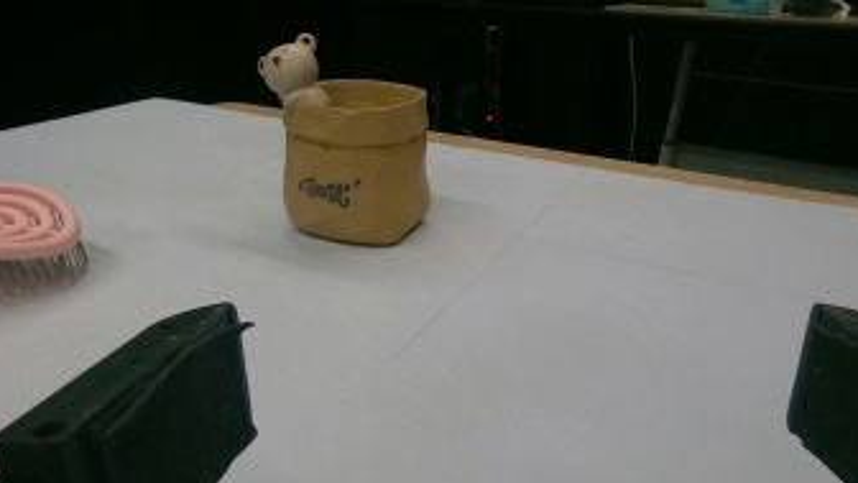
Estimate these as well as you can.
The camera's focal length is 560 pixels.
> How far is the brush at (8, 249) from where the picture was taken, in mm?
246 millimetres.
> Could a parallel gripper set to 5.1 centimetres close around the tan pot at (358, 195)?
No.
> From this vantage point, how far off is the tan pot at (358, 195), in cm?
29.7 centimetres.
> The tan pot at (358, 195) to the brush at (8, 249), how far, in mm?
159 millimetres.
